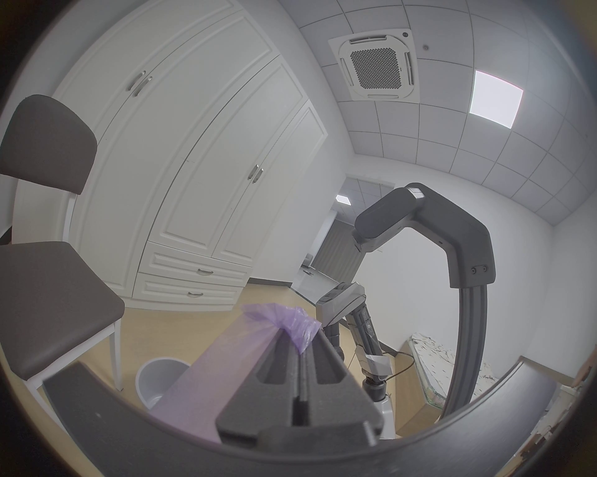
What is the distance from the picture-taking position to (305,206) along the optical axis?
2365 mm

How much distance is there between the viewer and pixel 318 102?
1.69m

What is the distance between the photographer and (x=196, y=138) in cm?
61.8

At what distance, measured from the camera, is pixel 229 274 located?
110.3 cm

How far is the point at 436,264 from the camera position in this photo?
69.36 inches

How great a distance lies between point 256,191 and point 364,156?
269.3 cm

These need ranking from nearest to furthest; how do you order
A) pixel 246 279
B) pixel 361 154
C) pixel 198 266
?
pixel 198 266, pixel 246 279, pixel 361 154

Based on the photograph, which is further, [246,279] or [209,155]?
[246,279]

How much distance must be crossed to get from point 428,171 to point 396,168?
0.56m

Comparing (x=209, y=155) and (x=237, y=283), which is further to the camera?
(x=237, y=283)

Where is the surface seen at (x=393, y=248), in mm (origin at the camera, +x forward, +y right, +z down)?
(2138, 1386, 134)

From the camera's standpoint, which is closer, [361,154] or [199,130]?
[199,130]

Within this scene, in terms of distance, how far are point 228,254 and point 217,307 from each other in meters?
0.47

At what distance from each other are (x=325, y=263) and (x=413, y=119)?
6351 millimetres

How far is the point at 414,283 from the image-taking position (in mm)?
1861

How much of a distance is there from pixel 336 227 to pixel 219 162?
7.07 metres

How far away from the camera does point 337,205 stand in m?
6.18

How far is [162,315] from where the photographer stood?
2.447 feet

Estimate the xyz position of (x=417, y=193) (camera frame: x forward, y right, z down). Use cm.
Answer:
(17.3, 15.3, -6.0)

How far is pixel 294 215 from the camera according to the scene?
2277mm

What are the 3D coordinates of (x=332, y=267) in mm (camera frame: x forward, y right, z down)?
(7036, 1522, 1254)

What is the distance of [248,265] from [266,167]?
0.74m

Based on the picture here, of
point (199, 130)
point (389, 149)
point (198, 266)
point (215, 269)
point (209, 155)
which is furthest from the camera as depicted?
point (389, 149)
